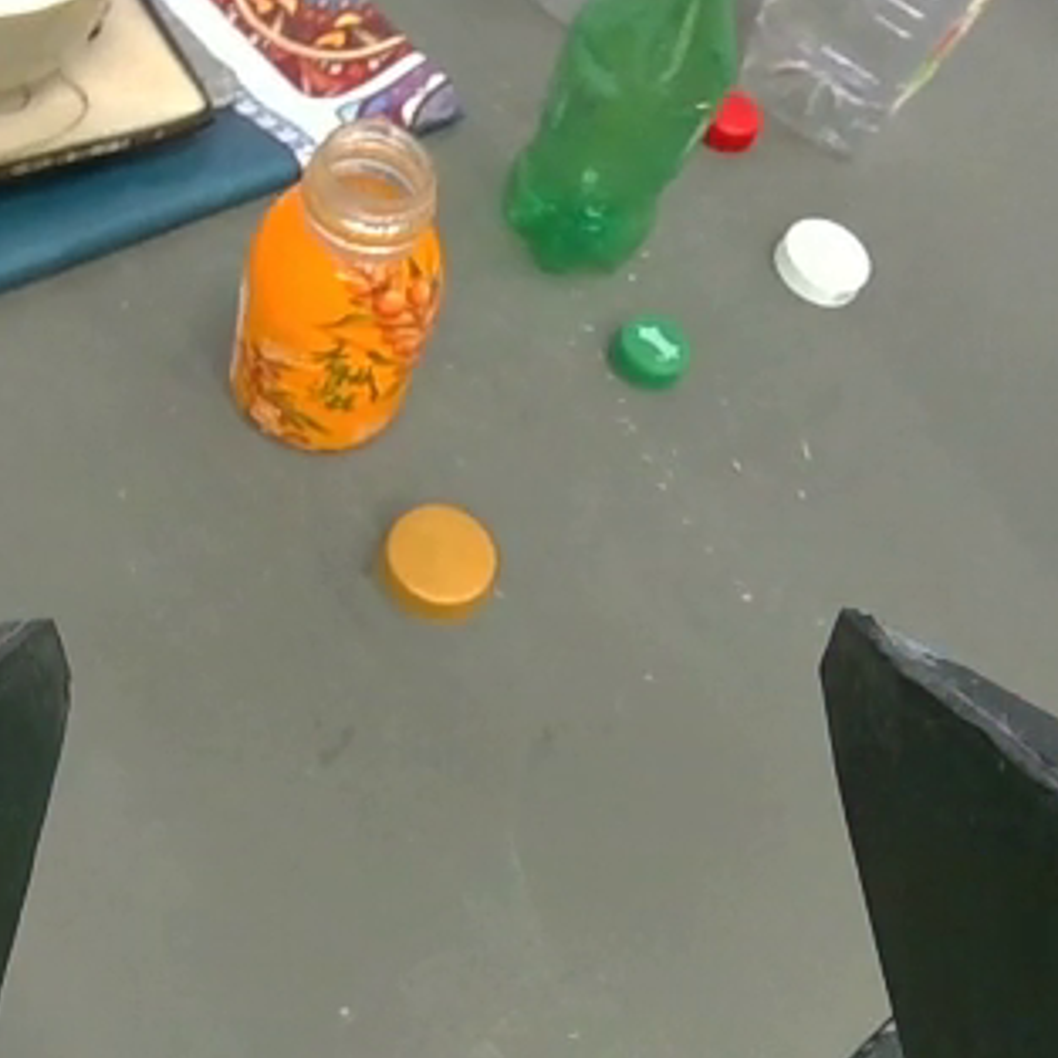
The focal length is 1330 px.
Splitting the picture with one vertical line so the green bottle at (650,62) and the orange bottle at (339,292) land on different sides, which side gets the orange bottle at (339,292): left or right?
left
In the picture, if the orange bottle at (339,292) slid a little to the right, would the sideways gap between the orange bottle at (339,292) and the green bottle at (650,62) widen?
no
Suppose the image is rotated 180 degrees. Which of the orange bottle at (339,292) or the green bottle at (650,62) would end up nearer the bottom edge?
the green bottle
